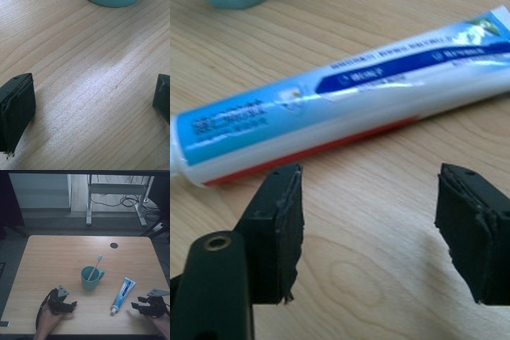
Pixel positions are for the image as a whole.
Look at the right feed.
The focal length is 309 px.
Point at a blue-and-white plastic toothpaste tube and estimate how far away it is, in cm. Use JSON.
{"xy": [341, 100], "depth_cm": 13.9}
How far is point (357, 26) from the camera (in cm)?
20.5
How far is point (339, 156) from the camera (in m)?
0.16
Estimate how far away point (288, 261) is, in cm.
7.7
